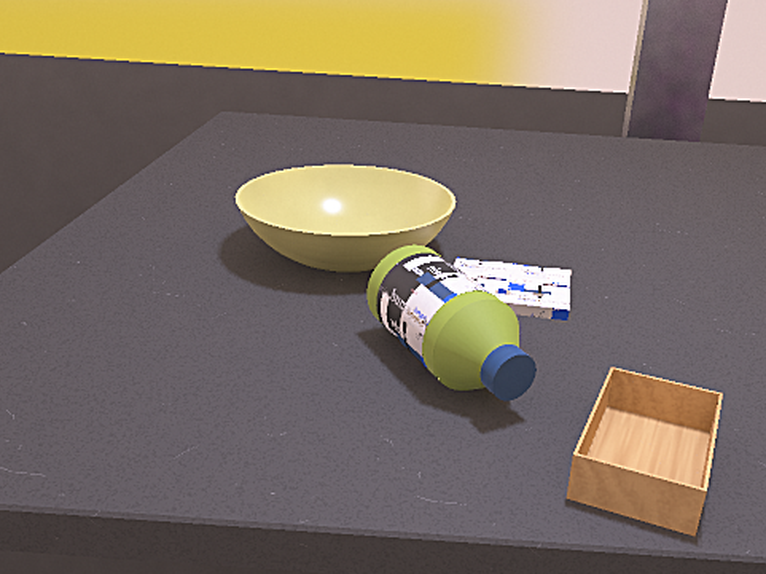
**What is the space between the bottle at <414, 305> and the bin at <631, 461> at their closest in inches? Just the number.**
1.5

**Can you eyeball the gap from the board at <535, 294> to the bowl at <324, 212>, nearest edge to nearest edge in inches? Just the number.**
1.0

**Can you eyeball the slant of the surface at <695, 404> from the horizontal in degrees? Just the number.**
90

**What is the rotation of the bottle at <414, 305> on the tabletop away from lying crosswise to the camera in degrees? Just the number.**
64

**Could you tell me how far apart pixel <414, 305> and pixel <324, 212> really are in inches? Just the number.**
10.6

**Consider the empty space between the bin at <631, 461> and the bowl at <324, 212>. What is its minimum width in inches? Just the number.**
7.9

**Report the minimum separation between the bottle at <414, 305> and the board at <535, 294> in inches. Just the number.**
0.9

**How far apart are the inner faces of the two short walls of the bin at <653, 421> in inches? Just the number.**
3.6

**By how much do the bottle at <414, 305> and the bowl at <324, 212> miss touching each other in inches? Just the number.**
2.0

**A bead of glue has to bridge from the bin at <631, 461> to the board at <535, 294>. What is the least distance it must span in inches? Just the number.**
4.5

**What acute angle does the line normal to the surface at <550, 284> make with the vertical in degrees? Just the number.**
0

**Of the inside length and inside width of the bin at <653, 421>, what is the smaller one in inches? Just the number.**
2.4

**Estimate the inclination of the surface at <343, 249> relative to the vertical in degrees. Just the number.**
30

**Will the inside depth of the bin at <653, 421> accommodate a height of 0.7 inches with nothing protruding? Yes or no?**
Yes.

